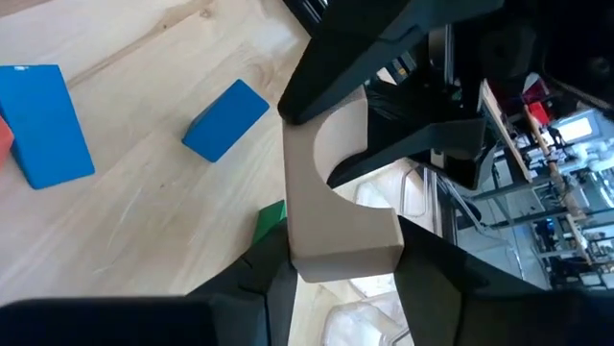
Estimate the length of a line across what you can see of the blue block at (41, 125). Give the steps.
Actual span ≈ 5.8 cm
Endpoints: (22, 66), (60, 182)
Span in pixels = sqrt((60 - 22)^2 + (182 - 66)^2) = 122 px
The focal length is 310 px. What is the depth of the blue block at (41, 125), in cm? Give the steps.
Distance = focal length * actual span / span in pixels = 310 * 5.8 / 122 = 14.7 cm
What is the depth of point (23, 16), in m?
0.18
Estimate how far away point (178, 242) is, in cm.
20.2
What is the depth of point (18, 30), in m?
0.17
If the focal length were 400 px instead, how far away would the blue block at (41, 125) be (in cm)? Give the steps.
Distance = focal length * actual span / span in pixels = 400 * 5.8 / 122 = 19.0 cm
